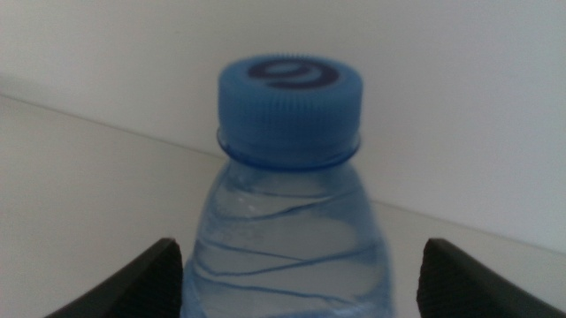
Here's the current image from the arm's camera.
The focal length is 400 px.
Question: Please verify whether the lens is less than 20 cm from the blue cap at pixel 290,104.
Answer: nope

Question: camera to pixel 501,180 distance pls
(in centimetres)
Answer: 27.5 cm

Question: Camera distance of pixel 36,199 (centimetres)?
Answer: 32.6 cm

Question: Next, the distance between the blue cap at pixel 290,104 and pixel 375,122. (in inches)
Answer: 2.8 in

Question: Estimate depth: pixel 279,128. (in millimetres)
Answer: 344 mm

